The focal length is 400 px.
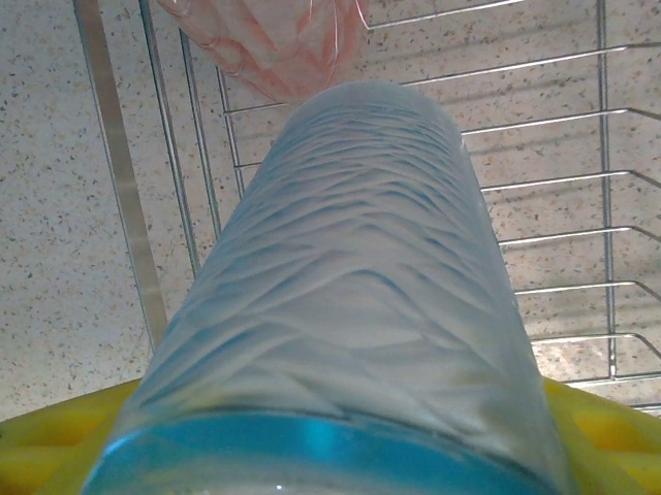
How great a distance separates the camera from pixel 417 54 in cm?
22.8

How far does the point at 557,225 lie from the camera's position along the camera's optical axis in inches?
9.46

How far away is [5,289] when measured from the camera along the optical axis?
0.268m

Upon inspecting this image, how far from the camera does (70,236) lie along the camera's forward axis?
0.850 feet

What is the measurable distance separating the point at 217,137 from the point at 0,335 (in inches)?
8.15

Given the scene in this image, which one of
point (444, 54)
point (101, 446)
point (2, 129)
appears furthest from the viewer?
point (2, 129)

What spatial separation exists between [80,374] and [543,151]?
33.5 centimetres

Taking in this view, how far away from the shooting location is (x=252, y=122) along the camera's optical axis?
240 mm

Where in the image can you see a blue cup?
(351, 289)

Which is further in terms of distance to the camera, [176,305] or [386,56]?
[176,305]

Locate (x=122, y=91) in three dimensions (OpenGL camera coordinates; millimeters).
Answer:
(-126, 94, -241)

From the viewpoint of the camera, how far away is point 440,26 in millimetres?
224

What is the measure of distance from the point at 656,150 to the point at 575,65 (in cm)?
6.8

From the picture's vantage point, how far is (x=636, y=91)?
22.4 cm

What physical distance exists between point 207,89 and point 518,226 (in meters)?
0.204

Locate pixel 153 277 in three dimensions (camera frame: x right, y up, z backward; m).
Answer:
(-0.115, -0.020, -0.261)

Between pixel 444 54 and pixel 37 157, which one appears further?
pixel 37 157

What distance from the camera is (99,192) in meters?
0.253
